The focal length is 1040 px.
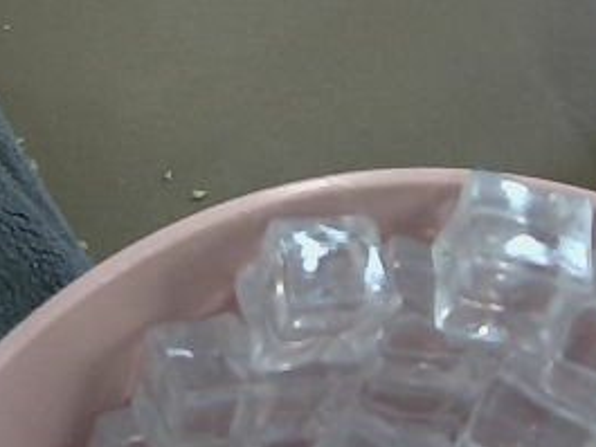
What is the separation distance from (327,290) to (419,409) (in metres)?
0.029

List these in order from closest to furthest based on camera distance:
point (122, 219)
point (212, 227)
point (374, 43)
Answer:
1. point (212, 227)
2. point (122, 219)
3. point (374, 43)

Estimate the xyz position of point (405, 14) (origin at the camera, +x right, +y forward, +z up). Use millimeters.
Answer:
(33, 312, 63)

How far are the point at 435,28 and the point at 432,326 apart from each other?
139mm

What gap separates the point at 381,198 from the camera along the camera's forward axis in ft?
0.622

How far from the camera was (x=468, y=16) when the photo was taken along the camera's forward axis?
0.312m

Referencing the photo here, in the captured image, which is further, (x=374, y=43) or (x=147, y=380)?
(x=374, y=43)

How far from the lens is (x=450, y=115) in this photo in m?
0.299

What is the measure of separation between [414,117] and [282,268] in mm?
119

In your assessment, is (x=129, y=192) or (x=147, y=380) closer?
(x=147, y=380)

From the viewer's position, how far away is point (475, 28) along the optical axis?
0.310 metres

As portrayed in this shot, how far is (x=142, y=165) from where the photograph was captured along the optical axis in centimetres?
29.1

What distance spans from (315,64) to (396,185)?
12.3 cm

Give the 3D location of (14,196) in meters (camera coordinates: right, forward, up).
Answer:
(-0.074, 0.270, 0.007)

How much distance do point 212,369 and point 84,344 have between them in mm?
24

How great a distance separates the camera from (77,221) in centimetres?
28.4

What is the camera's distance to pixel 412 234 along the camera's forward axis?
19.3 centimetres

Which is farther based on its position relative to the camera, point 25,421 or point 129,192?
point 129,192

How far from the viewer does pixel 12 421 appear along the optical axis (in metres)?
0.193

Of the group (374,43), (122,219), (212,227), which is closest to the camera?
(212,227)

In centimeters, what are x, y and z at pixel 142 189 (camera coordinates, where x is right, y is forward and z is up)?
(-4.3, 28.9, 0.9)

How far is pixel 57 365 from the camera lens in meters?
0.195

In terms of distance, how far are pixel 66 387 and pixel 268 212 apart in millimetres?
51
